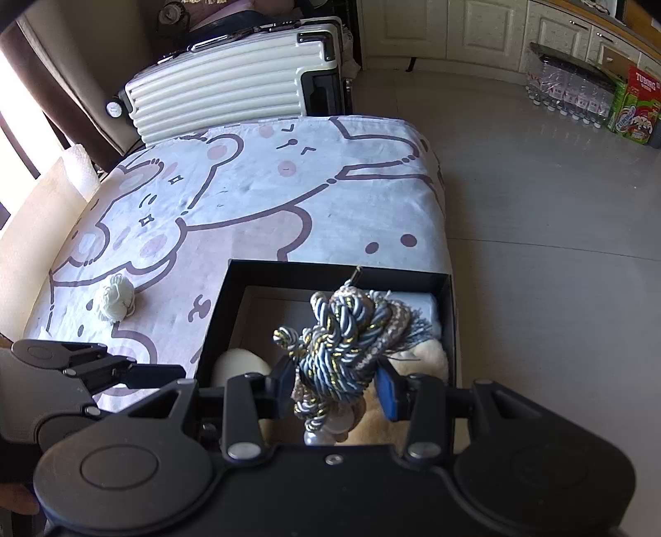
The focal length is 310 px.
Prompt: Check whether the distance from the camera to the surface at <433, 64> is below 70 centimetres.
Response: no

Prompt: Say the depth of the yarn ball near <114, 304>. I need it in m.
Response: 0.307

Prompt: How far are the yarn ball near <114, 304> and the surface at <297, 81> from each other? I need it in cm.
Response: 47.5

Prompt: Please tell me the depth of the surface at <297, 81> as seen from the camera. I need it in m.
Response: 0.471

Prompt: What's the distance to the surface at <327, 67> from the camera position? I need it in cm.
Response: 44.5

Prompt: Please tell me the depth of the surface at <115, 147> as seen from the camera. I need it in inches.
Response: 22.6

